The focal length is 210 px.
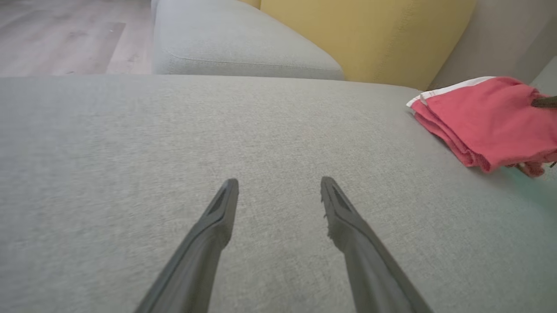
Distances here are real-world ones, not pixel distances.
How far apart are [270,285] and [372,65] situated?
73.9 centimetres

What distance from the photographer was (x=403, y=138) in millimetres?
288

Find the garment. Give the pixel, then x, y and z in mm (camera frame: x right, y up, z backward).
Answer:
[487,119], at (282, 63, -274)

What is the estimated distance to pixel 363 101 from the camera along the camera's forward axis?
361 millimetres

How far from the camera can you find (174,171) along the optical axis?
0.551 ft

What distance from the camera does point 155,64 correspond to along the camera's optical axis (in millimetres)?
540

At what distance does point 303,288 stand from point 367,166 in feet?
0.473

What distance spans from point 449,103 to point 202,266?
39.3 centimetres

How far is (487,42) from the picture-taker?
24.90 inches

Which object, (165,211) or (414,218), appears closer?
(165,211)

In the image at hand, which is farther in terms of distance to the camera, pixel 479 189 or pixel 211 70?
pixel 211 70

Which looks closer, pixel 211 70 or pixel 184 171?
pixel 184 171

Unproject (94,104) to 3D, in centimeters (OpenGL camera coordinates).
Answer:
(-19.3, 6.5, -21.6)

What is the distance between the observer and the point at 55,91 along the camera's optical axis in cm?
22.5

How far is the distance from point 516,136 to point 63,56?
1786 mm

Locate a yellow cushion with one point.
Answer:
[370, 34]

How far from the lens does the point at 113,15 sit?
1846mm

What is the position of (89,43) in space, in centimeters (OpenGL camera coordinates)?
(-120.1, 78.3, -128.3)

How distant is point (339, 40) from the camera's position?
2.522 ft
